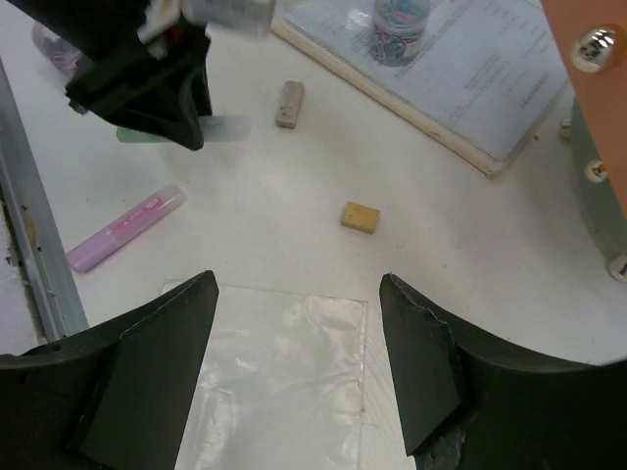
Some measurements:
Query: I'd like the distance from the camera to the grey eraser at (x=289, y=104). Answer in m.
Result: The camera is separated from the grey eraser at (x=289, y=104) by 0.408 m.
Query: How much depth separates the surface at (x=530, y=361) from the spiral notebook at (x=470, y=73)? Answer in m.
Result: Measured from the camera, the spiral notebook at (x=470, y=73) sits behind the surface at (x=530, y=361) by 0.359 m.
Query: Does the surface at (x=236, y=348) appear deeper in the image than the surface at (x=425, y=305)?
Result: yes
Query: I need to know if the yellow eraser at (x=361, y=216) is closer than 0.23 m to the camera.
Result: no
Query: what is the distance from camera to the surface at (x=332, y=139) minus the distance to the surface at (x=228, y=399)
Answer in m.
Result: The front-to-back separation from the surface at (x=228, y=399) back to the surface at (x=332, y=139) is 0.093 m.
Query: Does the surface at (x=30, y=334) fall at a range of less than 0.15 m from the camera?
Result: no
